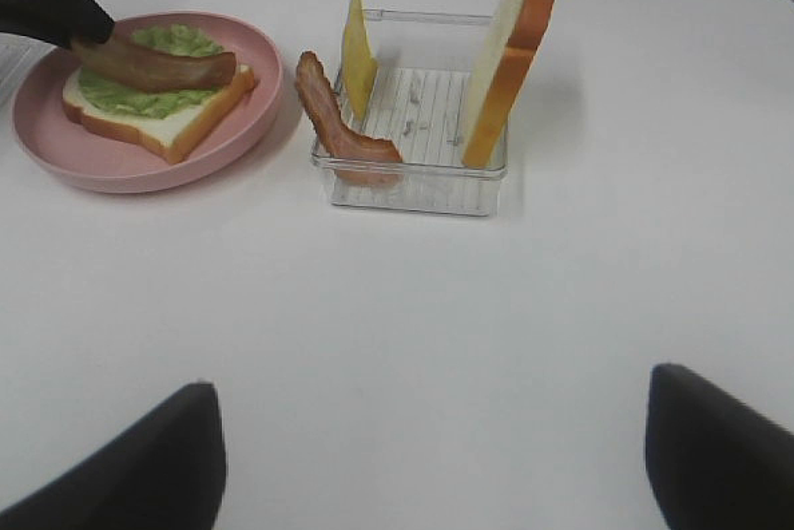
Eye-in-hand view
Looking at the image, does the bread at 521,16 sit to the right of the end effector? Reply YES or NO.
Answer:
YES
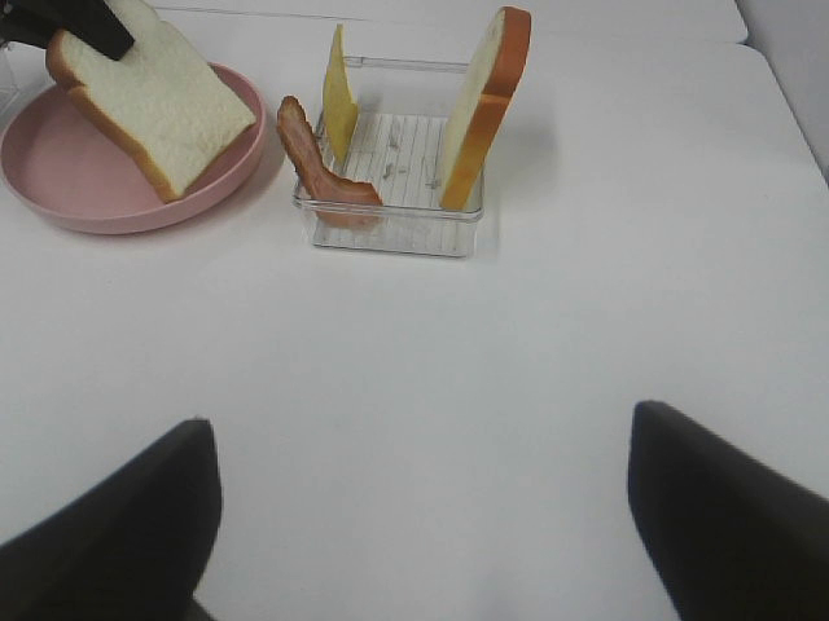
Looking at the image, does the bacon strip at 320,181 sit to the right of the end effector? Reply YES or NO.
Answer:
NO
